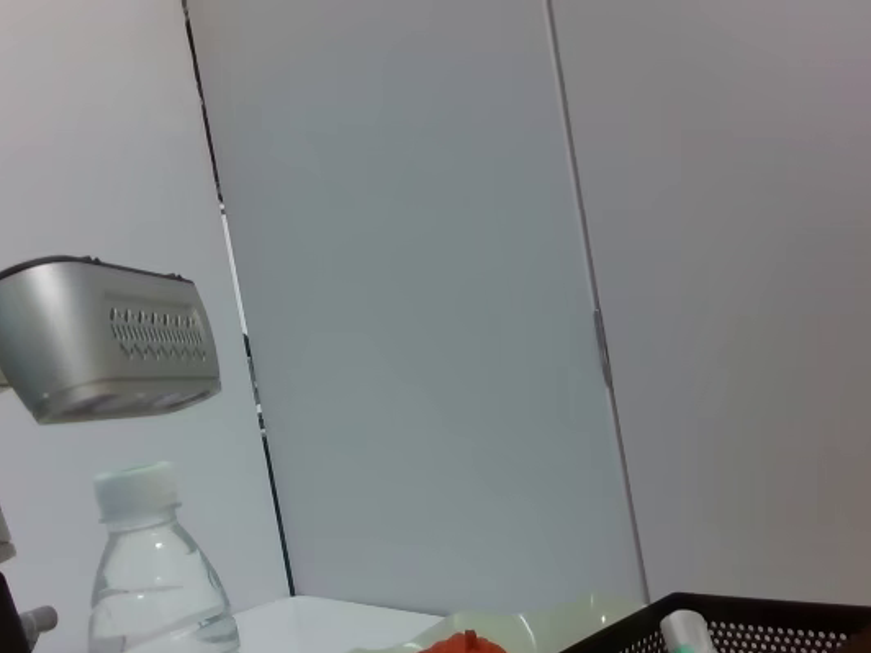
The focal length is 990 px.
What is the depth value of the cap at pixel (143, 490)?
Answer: 39.6 centimeters
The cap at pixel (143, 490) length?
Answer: 3.1 centimeters
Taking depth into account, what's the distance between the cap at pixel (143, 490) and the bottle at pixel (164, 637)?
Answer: 5.8 centimeters
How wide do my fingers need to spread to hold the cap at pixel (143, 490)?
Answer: 1.9 centimeters
